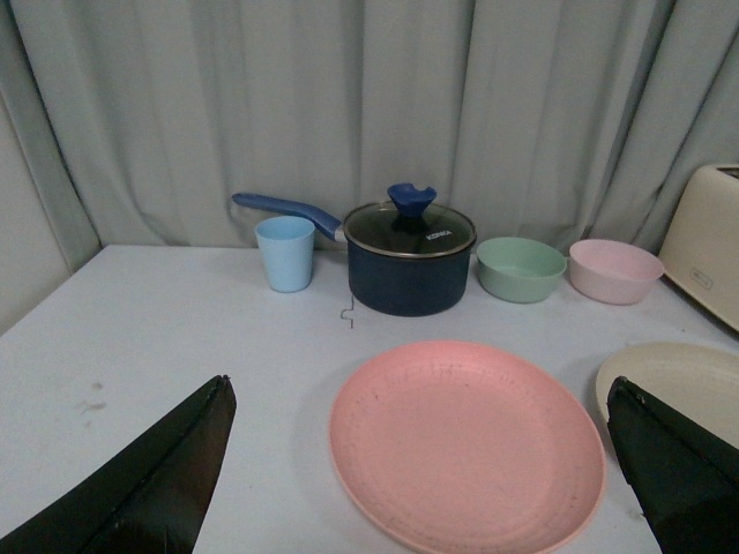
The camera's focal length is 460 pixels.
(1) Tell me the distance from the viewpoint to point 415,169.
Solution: 62.6 centimeters.
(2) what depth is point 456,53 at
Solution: 54.4 centimeters.
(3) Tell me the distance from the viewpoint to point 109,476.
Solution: 6.9 centimeters.
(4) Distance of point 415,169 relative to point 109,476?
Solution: 59.5 centimeters.
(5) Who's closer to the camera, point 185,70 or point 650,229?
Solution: Point 185,70.
